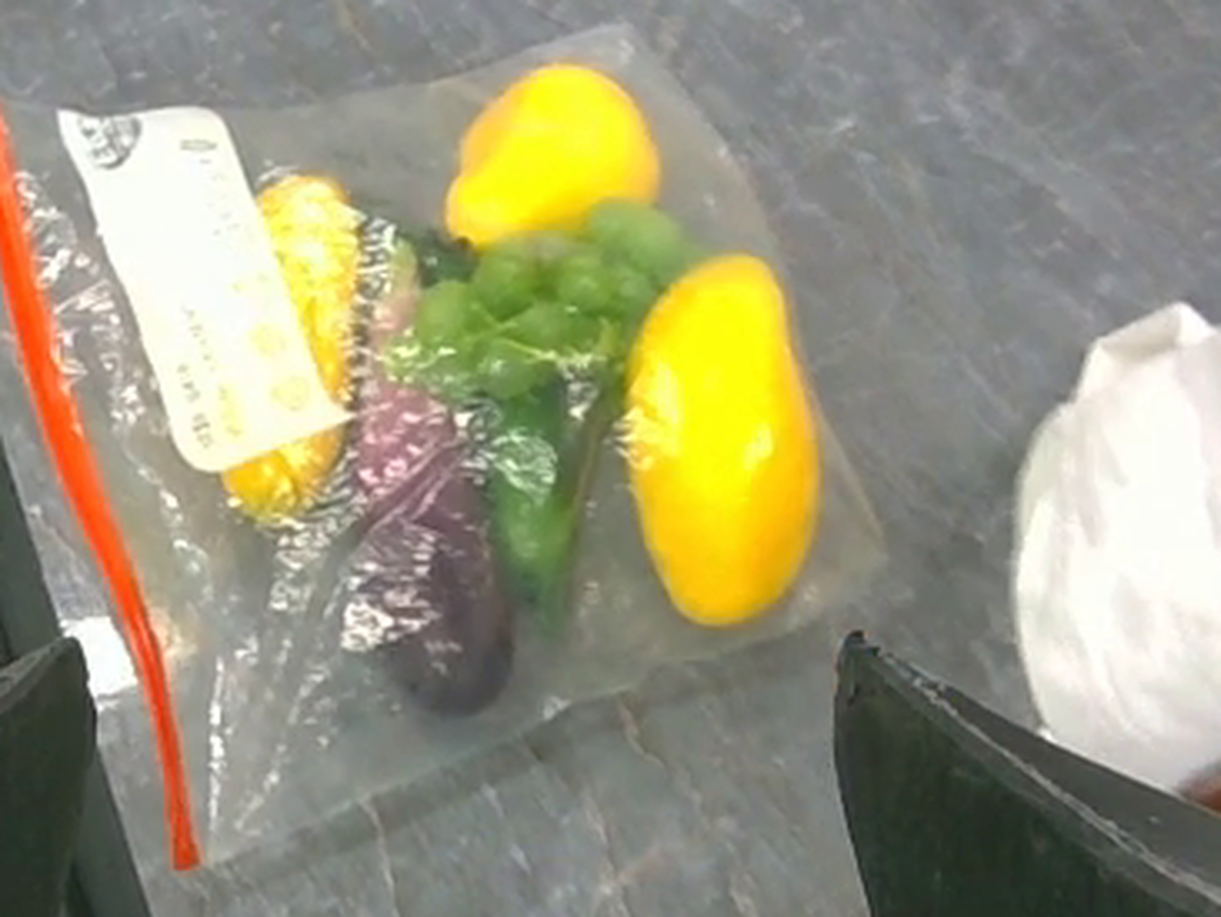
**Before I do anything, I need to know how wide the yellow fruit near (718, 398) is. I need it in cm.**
I'd say 5.9 cm.

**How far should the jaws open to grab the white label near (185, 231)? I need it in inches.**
Somewhere near 1.9 in.

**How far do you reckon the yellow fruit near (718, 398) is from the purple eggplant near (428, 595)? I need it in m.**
I get 0.117 m.

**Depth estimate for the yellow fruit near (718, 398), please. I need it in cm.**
It's roughly 41.0 cm from the lens.

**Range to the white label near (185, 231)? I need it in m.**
It's 0.406 m away.

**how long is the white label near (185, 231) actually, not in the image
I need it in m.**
I'd guess 0.118 m.

